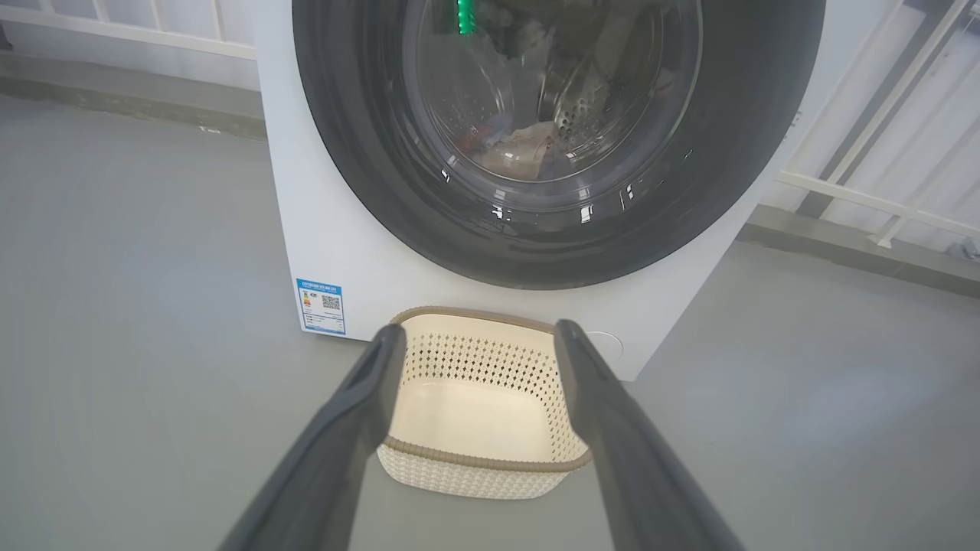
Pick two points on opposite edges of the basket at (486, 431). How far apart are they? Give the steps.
Real size: about 22.9 cm
Edge pixels: (479, 497), (500, 315)
Apparent size = sqrt((500 - 479)^2 + (497 - 315)^2) = 183 px
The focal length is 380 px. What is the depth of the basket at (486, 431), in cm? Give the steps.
Distance from the camera = focal length * real size / apparent size = 380 * 22.9 / 183 = 47.6 cm
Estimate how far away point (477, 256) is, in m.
0.452
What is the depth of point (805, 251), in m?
1.272
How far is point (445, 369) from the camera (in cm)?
58.7
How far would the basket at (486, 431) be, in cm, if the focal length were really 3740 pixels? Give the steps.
Distance from the camera = focal length * real size / apparent size = 3740 * 22.9 / 183 = 468.0 cm
